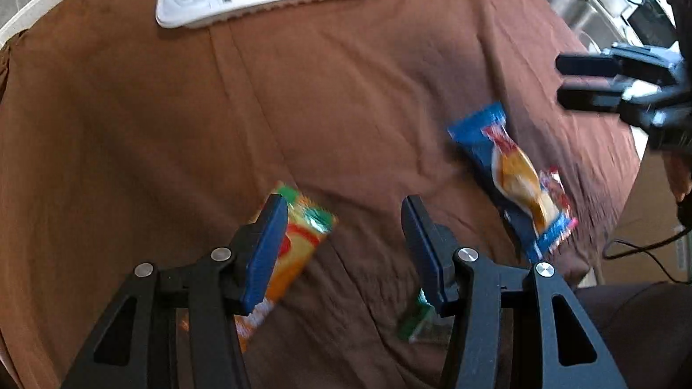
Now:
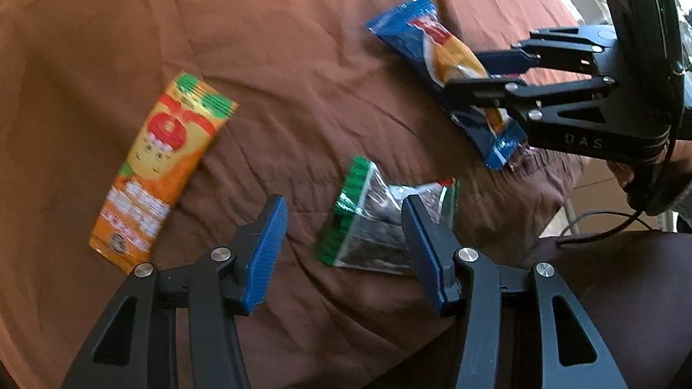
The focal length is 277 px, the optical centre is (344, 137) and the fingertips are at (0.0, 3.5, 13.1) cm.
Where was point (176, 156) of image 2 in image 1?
[281, 262]
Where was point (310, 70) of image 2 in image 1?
[394, 180]
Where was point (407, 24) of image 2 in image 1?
[480, 132]
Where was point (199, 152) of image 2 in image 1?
[303, 259]
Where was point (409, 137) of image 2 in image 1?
[474, 238]
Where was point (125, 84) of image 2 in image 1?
[213, 182]
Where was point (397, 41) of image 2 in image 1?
[470, 149]
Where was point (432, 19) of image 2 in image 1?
[501, 129]
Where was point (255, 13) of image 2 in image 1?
[339, 116]
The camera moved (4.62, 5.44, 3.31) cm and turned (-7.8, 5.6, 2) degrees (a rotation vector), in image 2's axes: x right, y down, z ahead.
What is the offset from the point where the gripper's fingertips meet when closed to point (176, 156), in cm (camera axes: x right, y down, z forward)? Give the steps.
Match in image 1: (281, 262)
Lens distortion: too large to triangulate
Depth by eye ≈ 14.9 cm
Right of the camera ≈ -10.4 cm
Down from the camera ≈ 1.2 cm
From the fingertips = (right, down, depth) - fingertips = (-10.4, 1.2, 14.9) - (0.0, 3.5, 13.1) = (-10.4, -2.3, 1.8) cm
Between the fingers? no
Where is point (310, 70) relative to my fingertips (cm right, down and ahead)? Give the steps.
Match in image 1: (394, 180)
Lens distortion: small
Corrected for the turn = (394, 180) rotated by (7.8, -5.6, -2) degrees = (367, 140)
Shift in y = 140 - 70 = 70 px
Pixels from centre = 140 - 137 = 3 px
Depth = (focal length · move down - pixels from centre · move ahead) / shift = (277 · 5.44 - 3 · 3.31) / 70 = (1506.88 - 9.93) / 70 = 1496.95 / 70 = 21.4 cm
Right of the camera ≈ -2.7 cm
Down from the camera ≈ -5.4 cm
From the fingertips = (right, down, depth) - fingertips = (-2.7, -5.4, 21.4) - (0.0, 3.5, 13.1) = (-2.7, -8.9, 8.3) cm
Between the fingers? no
